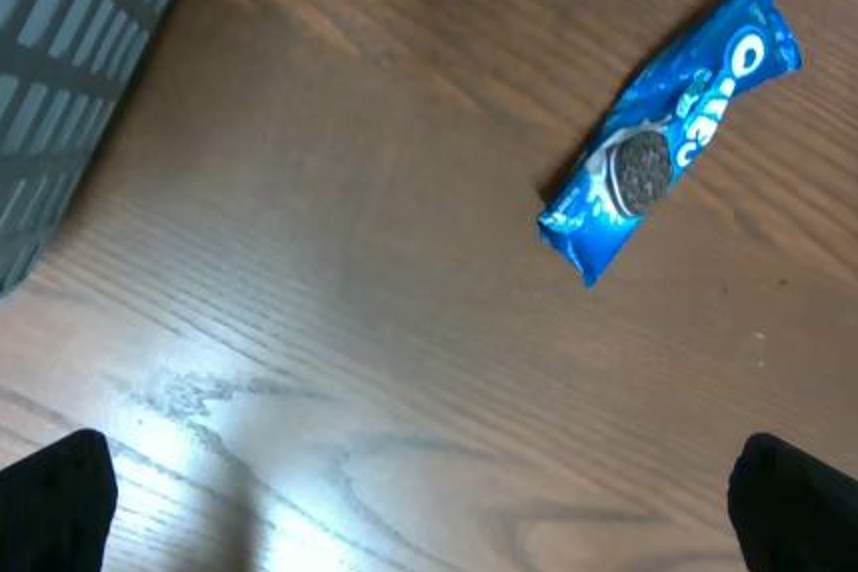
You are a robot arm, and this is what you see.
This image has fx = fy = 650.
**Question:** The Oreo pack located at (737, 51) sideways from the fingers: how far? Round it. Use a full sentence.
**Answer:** Centering the tool tip on the Oreo pack located at (737, 51) calls for a sideways translation of 0.17 m right.

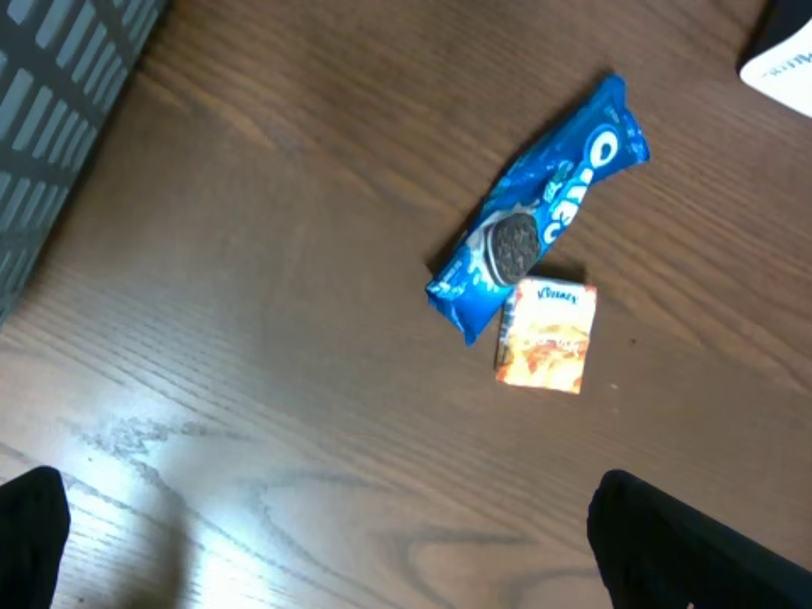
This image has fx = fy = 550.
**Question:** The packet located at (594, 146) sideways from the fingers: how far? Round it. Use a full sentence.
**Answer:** Centering the tool tip on the packet located at (594, 146) calls for a sideways translation of 0.17 m right.

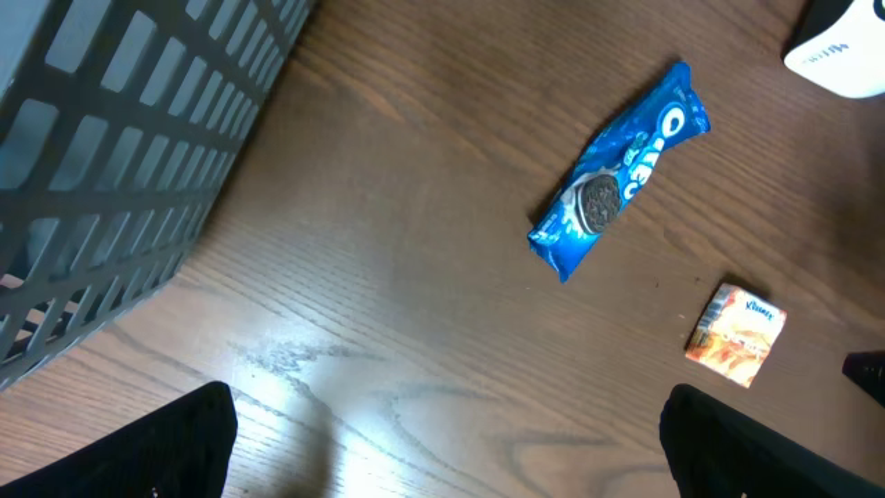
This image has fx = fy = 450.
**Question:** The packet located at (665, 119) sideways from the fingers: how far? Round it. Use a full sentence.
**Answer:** Centering the tool tip on the packet located at (665, 119) calls for a sideways translation of 0.17 m right.

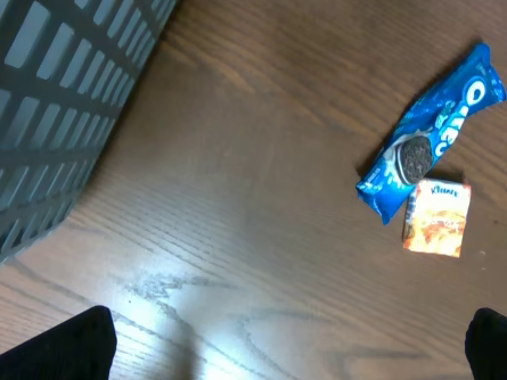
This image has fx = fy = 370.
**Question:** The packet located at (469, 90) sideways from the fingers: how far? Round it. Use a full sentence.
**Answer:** Centering the tool tip on the packet located at (469, 90) calls for a sideways translation of 0.17 m right.

